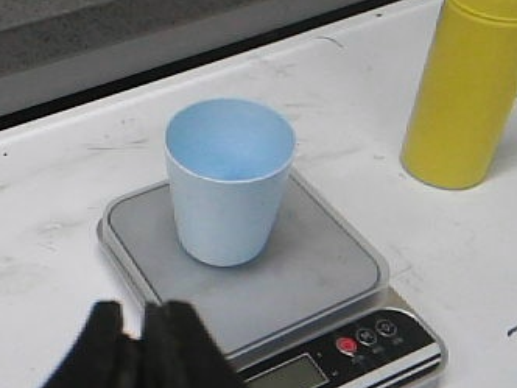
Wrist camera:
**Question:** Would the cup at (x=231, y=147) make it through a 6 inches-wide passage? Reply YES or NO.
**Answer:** YES

